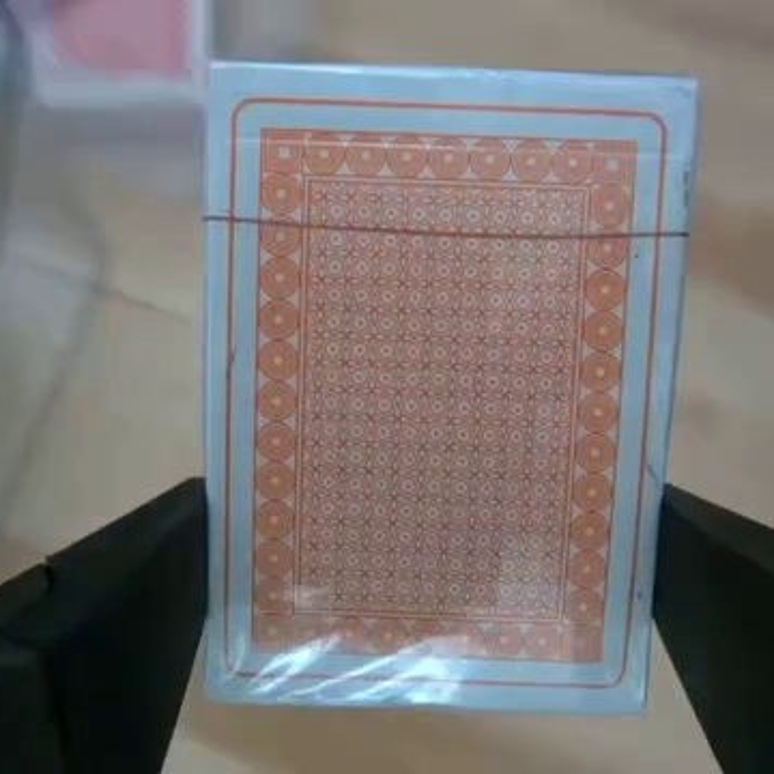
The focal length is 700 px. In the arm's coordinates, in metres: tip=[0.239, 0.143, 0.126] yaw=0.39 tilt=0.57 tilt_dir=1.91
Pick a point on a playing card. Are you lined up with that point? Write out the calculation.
Playing card: at (446, 205)
Where the gripper would land: (432, 509)
Error right in the picture ≈ -0.001 m
Error up in the picture ≈ 0.039 m
Picture right, in the arm's axes = (cos(yaw), sin(yaw)) = (cos(0.39), sin(0.39)) = (0.925, 0.380)
Picture up, in the arm's axes = (-sin(yaw), cos(yaw)) = (-0.380, 0.925)
Move = error right × picture right + error up × picture up = -0.001 × (0.925, 0.380) + 0.039 × (-0.380, 0.925) = (-0.016, 0.036) m
Goal = tip + move = (0.239, 0.143) + (-0.016, 0.036) = (0.223, 0.179) m
Length of the move = √((-0.016)² + 0.036²) = 0.039 m
Lined up (within 0.02 m)? 0.039 ≥ 0.02, so no
